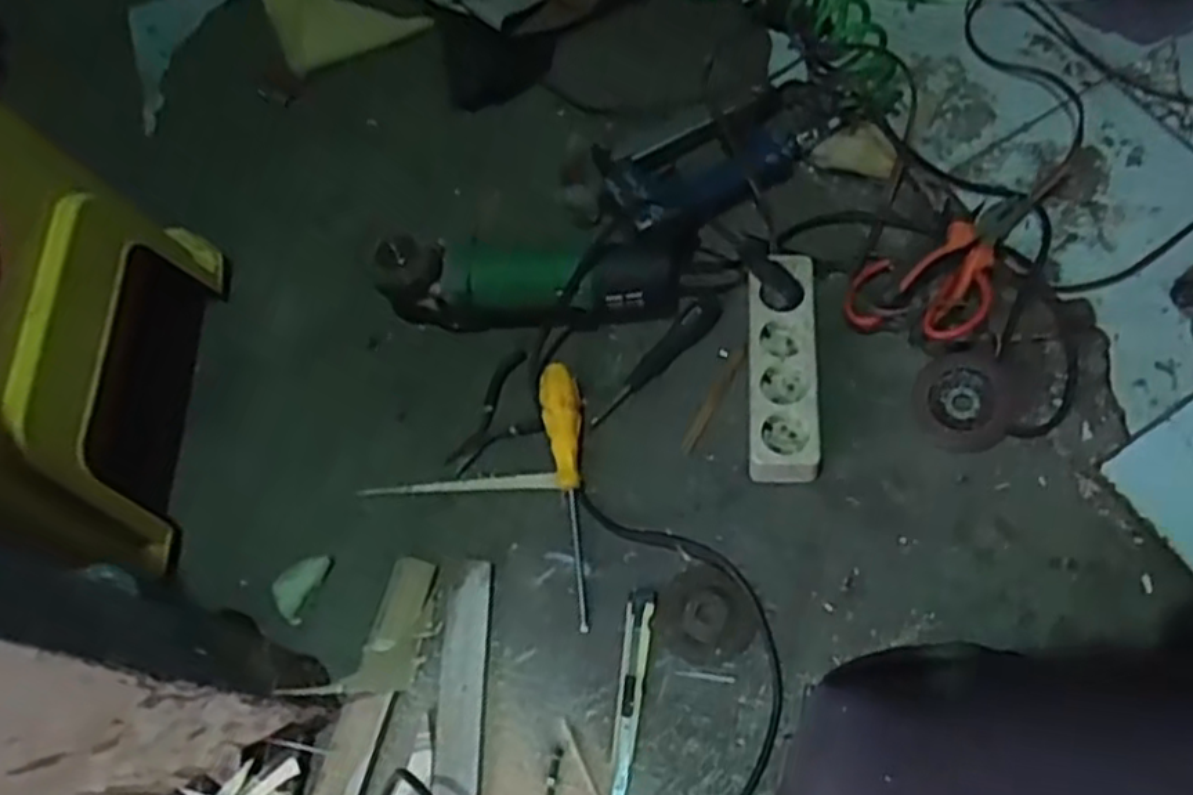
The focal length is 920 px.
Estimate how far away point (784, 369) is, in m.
0.756
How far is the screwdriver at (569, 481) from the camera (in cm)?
74.9
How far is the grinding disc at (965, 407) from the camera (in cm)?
77.8
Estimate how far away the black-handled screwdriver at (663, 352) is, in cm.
78.6
